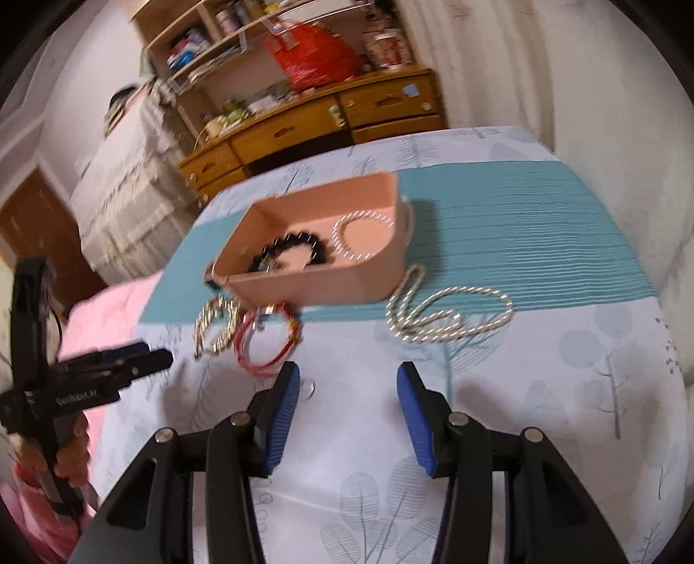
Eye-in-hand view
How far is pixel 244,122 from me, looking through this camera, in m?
Looks like 0.892 meters.
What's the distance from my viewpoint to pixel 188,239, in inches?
17.4 inches, roughly.
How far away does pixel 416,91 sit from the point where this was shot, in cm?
The depth is 68.4 centimeters.
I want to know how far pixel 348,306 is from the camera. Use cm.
Depth: 21.2 centimeters.
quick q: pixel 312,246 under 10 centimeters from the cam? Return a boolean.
false
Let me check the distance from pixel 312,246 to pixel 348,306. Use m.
The distance is about 0.082 meters.
